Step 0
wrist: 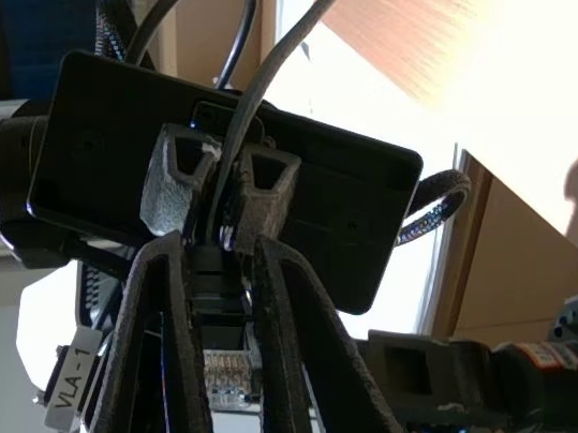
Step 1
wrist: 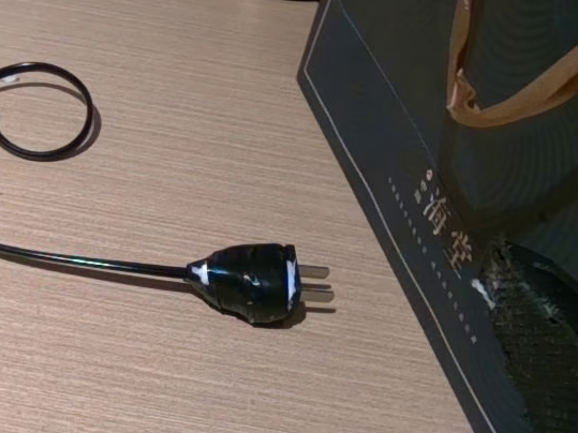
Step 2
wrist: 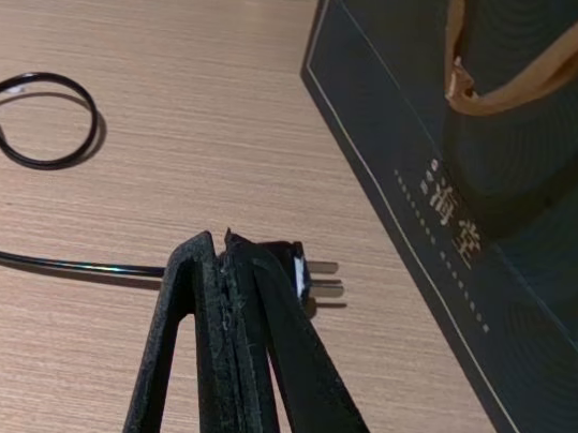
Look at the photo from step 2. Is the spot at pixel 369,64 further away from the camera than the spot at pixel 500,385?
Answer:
Yes
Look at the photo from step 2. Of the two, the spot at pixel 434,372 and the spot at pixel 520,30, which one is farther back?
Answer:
The spot at pixel 434,372
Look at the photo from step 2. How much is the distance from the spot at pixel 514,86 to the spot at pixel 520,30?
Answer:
0.058 meters
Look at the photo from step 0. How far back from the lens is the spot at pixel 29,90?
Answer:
2.474 meters
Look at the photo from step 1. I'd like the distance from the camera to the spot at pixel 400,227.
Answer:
0.323 meters
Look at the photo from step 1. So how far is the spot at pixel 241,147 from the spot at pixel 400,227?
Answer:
0.094 meters
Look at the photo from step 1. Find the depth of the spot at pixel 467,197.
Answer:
0.281 meters
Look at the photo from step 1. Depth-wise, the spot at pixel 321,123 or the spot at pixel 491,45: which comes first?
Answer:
The spot at pixel 491,45
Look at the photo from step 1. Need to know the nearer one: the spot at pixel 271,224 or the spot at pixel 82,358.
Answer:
The spot at pixel 82,358
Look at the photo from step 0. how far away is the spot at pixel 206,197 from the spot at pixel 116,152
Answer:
0.060 meters
